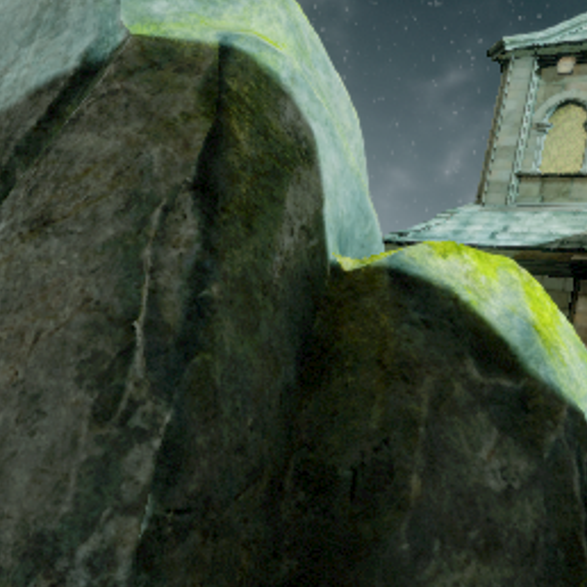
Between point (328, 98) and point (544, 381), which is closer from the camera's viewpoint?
point (544, 381)

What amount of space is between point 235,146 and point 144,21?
0.68 m

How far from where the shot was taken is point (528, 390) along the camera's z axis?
225 centimetres

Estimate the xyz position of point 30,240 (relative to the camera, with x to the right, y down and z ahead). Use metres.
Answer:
(-0.76, -0.15, 2.02)

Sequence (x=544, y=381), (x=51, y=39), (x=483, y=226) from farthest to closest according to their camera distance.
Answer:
(x=483, y=226) → (x=51, y=39) → (x=544, y=381)

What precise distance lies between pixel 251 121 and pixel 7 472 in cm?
127

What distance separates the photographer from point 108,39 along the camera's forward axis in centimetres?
245

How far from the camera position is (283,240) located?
2255mm

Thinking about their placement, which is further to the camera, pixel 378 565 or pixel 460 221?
pixel 460 221

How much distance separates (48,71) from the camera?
2467 mm

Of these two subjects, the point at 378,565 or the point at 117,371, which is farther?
the point at 378,565

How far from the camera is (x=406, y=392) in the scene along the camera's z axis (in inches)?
84.7

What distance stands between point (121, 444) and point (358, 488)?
0.71 m

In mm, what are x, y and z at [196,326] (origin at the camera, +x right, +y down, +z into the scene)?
(-252, 86, 1830)

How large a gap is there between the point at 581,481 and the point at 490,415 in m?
0.31

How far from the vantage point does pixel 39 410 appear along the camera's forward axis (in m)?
1.71

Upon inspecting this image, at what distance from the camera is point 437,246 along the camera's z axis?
8.69 ft

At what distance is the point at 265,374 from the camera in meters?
2.04

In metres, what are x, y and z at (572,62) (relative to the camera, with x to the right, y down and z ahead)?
(6.01, -5.02, 16.98)

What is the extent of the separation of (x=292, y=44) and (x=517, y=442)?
5.59 feet

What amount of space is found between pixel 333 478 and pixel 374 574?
10.9 inches

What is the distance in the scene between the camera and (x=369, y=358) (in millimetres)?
2243

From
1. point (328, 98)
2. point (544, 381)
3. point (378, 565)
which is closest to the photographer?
point (378, 565)
